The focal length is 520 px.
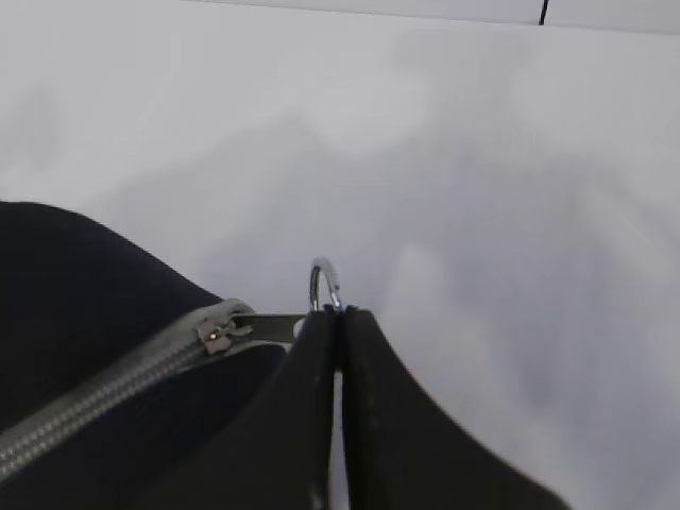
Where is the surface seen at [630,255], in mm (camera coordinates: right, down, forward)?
(164, 11, 299)

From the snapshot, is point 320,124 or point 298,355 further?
point 320,124

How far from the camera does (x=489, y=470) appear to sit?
0.208 ft

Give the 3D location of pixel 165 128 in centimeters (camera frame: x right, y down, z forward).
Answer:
(-14.1, -8.5, 41.6)

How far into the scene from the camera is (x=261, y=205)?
14.37 inches

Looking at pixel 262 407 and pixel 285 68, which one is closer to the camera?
pixel 262 407

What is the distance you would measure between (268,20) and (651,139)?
311mm

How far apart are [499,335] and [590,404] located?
0.180 ft

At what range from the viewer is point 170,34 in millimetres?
464

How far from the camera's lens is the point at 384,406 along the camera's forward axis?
7.9 centimetres

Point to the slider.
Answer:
(218, 336)

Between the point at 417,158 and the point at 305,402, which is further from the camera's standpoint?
the point at 417,158

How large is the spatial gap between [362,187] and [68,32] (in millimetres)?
344

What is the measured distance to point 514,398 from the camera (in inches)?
10.93

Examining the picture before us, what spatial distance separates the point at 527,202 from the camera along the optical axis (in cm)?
32.7

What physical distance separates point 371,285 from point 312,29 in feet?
0.78

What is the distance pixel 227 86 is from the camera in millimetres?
424

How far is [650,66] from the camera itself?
1.162 ft
